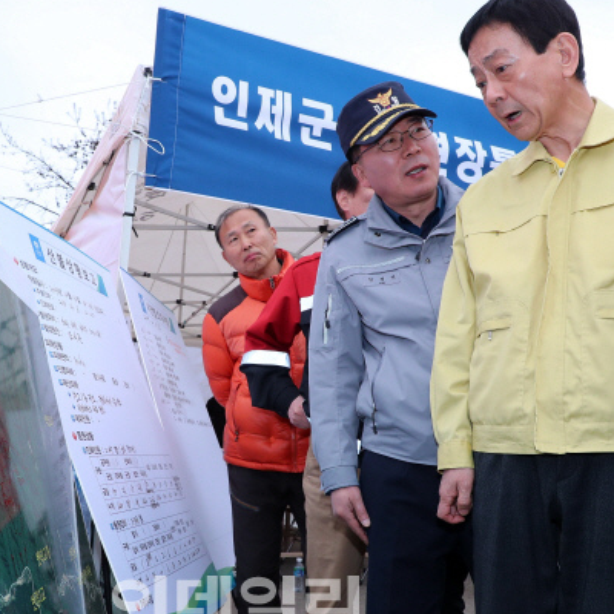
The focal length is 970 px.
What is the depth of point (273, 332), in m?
2.707
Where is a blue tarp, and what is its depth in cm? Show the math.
Pixel: (281, 117)
Edge pixels: (152, 105), (521, 145)
Span in the image = sqrt((521 - 152)^2 + (145 - 105)^2) = 371 px
Physical span: about 170.0 cm
Distance = focal length * physical span / span in the image = 970 * 170.0 / 371 = 444.5 cm
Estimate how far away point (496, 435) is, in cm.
181.3
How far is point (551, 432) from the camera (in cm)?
174.0
